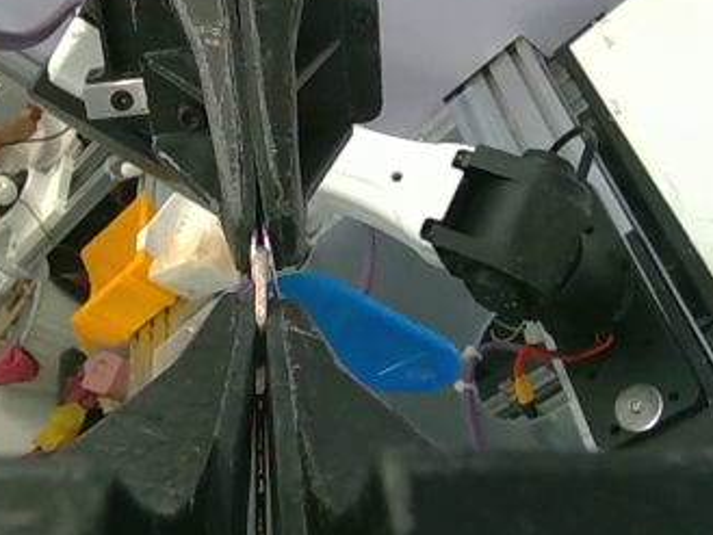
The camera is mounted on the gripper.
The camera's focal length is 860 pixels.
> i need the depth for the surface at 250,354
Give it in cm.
Approx. 12.3 centimeters
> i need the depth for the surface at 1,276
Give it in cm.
Approx. 269.6 centimeters
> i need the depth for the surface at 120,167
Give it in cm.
Approx. 130.3 centimeters
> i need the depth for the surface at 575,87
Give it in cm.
Approx. 69.6 centimeters
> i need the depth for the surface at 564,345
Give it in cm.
Approx. 56.6 centimeters
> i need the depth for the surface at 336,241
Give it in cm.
Approx. 82.6 centimeters
